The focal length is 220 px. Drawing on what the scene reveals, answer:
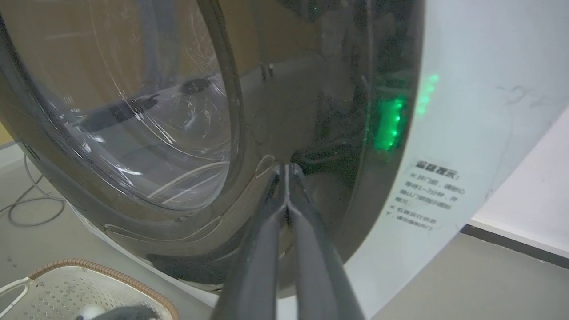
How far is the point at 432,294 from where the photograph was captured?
0.56 metres

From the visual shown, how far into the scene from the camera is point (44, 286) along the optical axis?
34.5 cm

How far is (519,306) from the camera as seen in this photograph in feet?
1.81

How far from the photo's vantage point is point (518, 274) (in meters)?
0.63

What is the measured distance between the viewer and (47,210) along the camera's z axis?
1.963ft

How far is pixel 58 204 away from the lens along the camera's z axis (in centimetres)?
62.3

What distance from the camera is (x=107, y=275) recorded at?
1.227 feet
